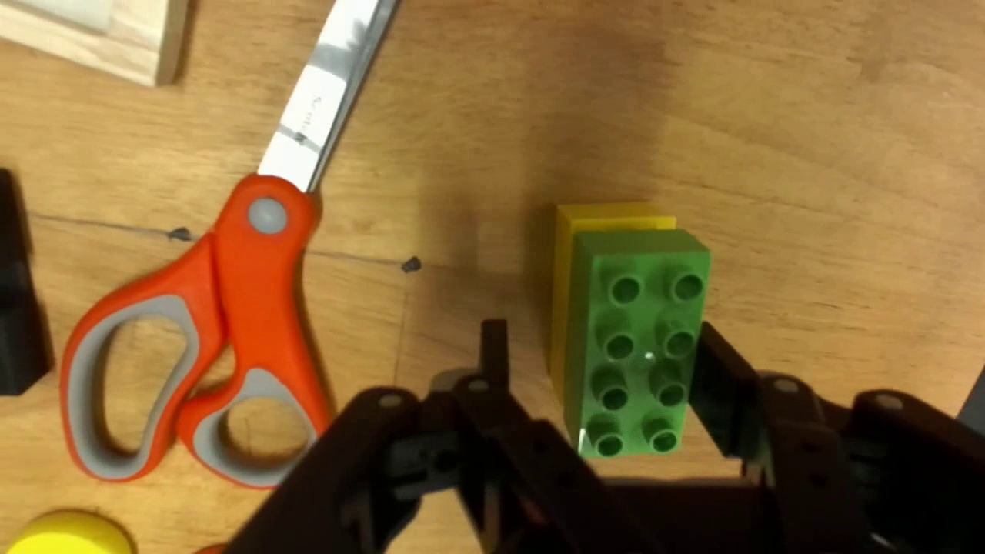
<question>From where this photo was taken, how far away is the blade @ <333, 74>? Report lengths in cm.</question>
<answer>about 15.1 cm</answer>
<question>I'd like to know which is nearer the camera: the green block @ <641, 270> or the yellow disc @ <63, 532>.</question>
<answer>the green block</answer>
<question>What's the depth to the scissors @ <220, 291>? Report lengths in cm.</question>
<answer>about 16.8 cm</answer>
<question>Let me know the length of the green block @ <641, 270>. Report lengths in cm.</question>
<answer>about 6.5 cm</answer>
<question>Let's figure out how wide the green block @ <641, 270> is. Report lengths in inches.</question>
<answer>about 1.4 in</answer>
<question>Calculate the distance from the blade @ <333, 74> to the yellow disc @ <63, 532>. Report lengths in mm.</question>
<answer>about 179 mm</answer>
